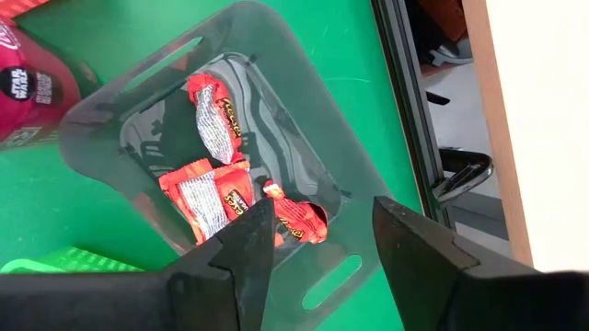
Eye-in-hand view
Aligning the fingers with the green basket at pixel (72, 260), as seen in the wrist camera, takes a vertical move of 7.1 centimetres down.
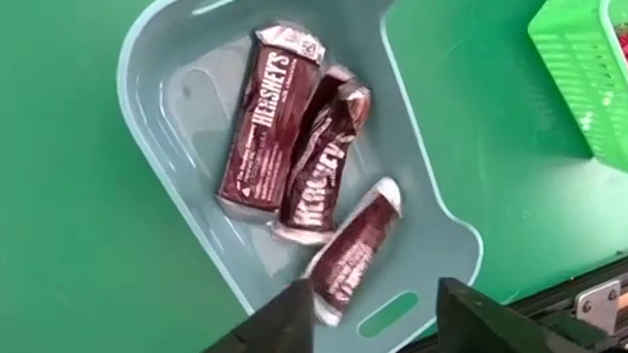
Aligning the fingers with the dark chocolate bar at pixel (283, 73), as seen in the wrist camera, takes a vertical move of 5.5 centimetres up.
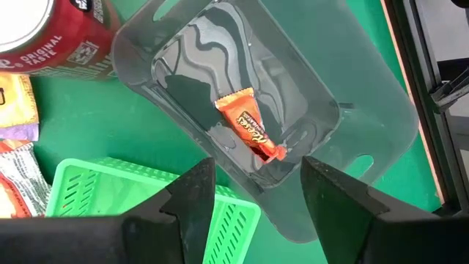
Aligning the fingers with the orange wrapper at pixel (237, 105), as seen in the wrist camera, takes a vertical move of 0.2 centimetres up.
